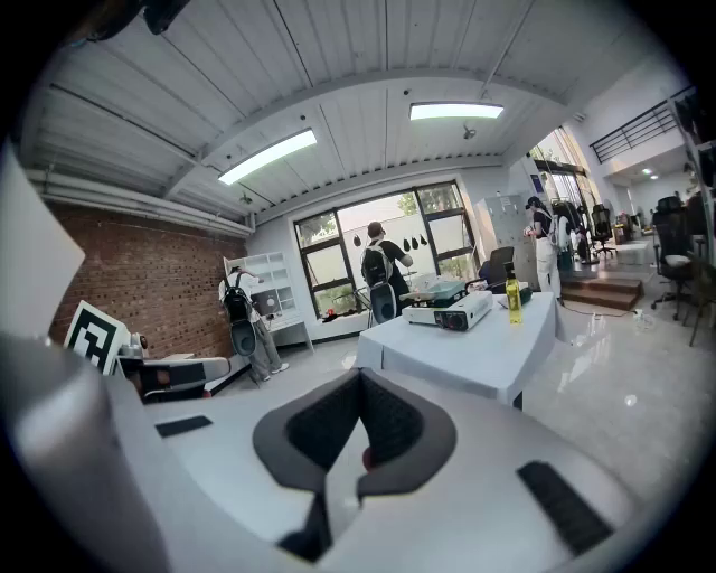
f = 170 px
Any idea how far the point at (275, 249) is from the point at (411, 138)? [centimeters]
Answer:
317.6 cm
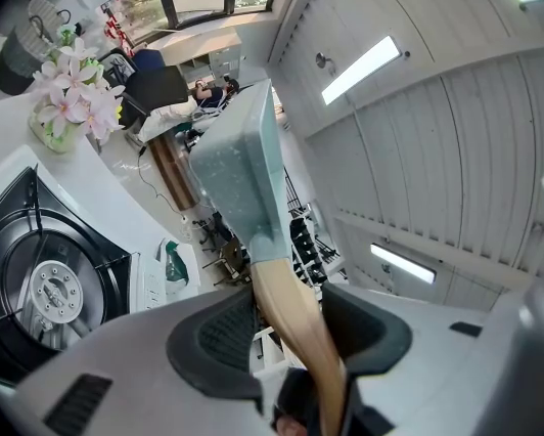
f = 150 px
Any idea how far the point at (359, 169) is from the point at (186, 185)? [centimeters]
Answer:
311.4 cm
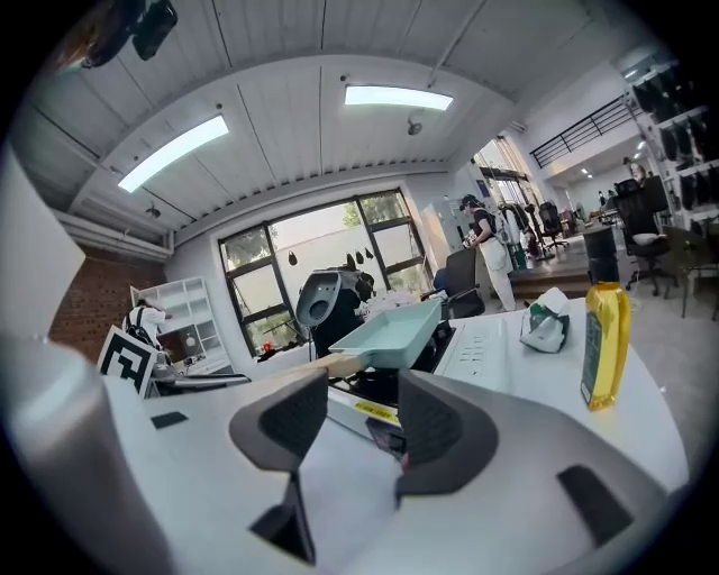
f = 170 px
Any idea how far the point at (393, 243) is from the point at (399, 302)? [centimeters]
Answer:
281.5 cm
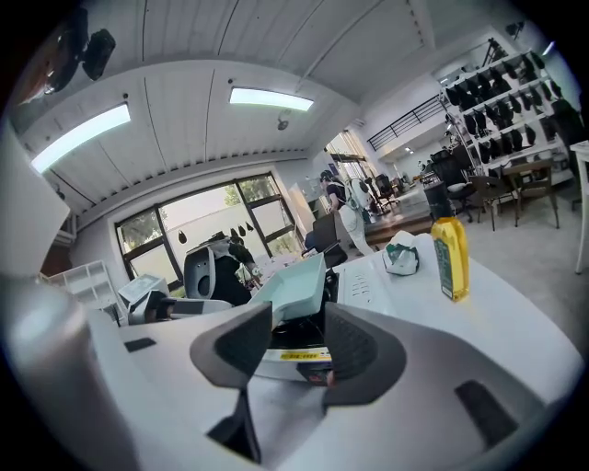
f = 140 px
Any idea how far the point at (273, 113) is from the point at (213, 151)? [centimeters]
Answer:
125.5 cm
